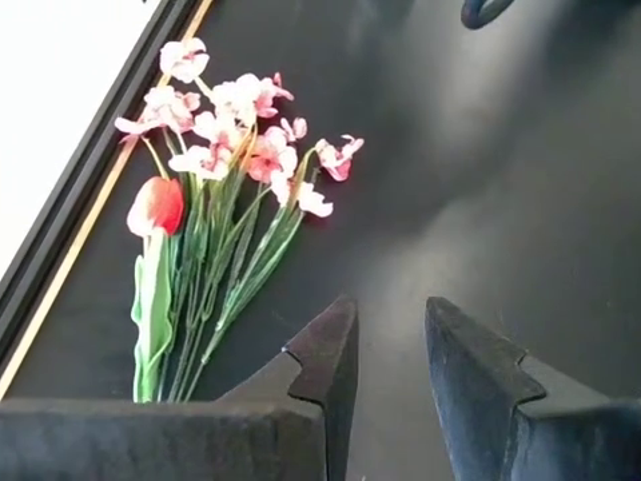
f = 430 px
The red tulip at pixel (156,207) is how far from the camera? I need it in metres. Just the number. 0.295
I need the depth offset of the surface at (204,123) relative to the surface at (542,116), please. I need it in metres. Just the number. -0.046
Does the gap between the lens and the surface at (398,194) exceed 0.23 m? Yes
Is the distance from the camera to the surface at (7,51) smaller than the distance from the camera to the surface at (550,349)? No
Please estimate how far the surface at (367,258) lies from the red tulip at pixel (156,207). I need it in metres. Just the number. 0.148
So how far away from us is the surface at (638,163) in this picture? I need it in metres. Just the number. 0.331
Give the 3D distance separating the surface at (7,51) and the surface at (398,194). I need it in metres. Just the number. 0.325
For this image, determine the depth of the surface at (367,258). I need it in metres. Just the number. 0.315
